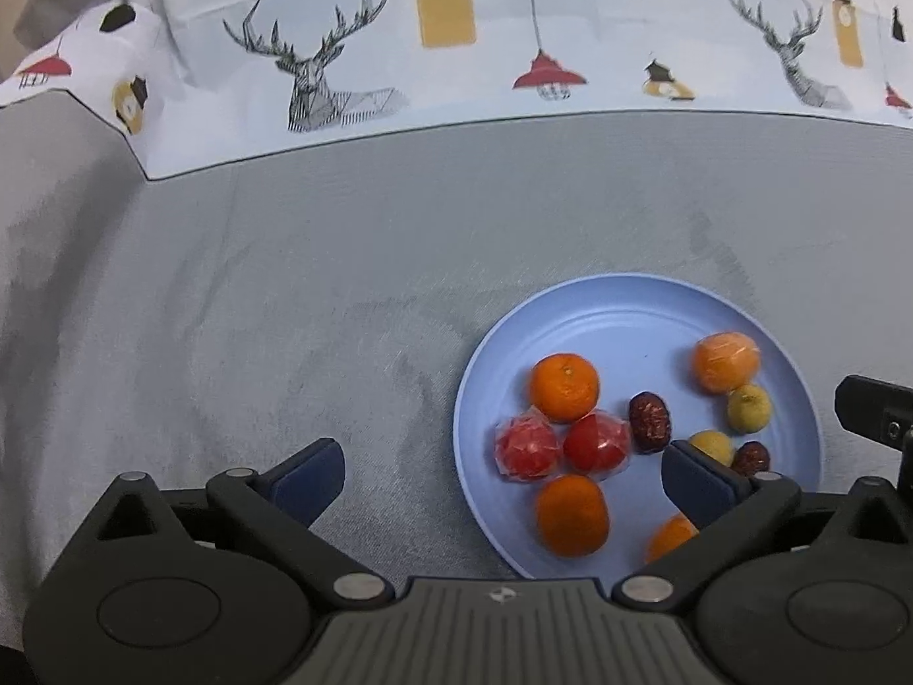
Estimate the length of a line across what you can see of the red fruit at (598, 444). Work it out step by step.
Physical size: about 3.0 cm
Edge pixels: (569, 430), (625, 458)
Apparent size = sqrt((625 - 569)^2 + (458 - 430)^2) = 63 px
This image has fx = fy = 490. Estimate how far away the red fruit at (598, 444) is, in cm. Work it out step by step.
Depth = focal length * physical size / apparent size = 490 * 3.0 / 63 = 23.3 cm
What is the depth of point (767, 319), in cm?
30.3
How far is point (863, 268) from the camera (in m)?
0.338
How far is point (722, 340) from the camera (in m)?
0.253
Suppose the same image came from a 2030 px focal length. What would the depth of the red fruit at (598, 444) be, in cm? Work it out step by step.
Depth = focal length * physical size / apparent size = 2030 * 3.0 / 63 = 96.7 cm
